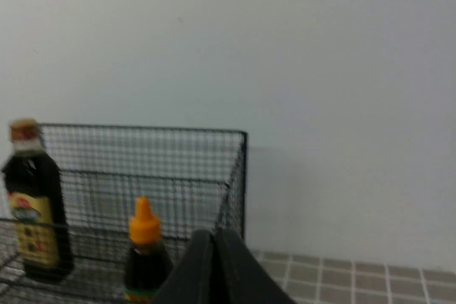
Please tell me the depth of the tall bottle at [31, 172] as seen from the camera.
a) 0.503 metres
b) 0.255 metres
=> a) 0.503 metres
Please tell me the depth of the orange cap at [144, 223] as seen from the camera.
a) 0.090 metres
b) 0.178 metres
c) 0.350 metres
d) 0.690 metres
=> c) 0.350 metres
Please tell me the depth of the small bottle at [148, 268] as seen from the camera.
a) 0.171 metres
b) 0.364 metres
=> b) 0.364 metres
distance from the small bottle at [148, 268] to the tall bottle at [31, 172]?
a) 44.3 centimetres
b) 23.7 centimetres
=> b) 23.7 centimetres
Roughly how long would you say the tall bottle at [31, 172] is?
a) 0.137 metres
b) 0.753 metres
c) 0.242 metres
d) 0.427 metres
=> c) 0.242 metres
